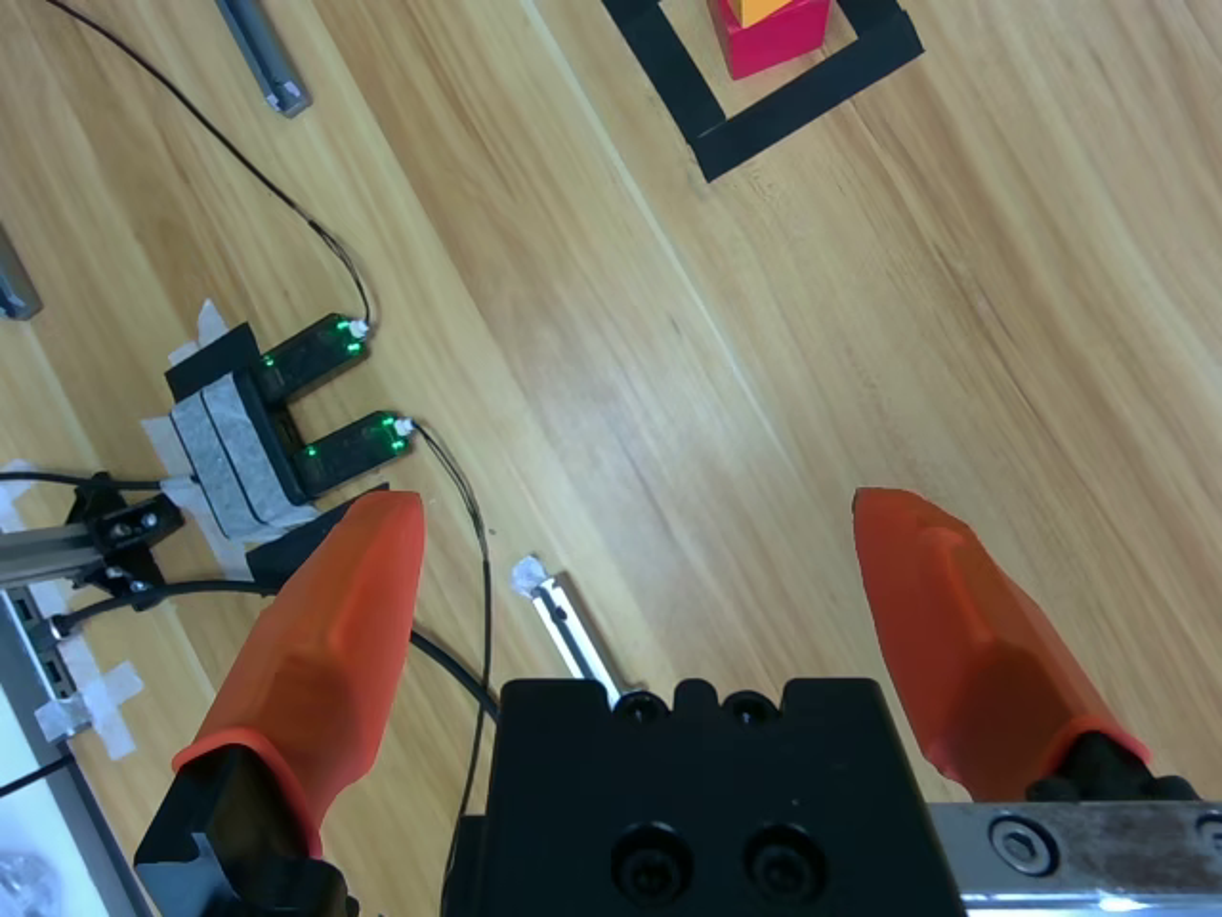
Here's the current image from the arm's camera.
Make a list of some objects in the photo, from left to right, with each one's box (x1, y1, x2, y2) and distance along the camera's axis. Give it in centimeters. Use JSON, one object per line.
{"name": "gray metal bar", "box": [0, 523, 103, 588], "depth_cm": 33.3}
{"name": "gray metal bar", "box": [0, 225, 42, 319], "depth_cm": 39.0}
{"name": "gray metal bar", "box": [218, 0, 313, 117], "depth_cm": 34.9}
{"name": "gray metal bar", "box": [531, 573, 626, 707], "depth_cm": 34.4}
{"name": "black square frame", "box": [603, 0, 924, 181], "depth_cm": 31.0}
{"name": "red block", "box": [708, 0, 832, 80], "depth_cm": 29.5}
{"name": "gray metal bar", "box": [930, 802, 1222, 915], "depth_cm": 7.2}

